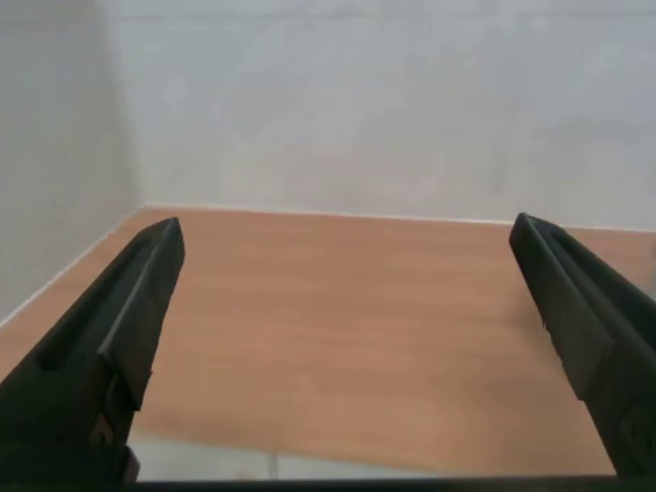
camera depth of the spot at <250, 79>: 0.881 metres
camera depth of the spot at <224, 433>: 0.495 metres
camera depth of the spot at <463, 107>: 0.857 metres
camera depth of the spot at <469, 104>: 0.853 metres
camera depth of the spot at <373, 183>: 0.958 metres
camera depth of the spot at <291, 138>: 0.930 metres
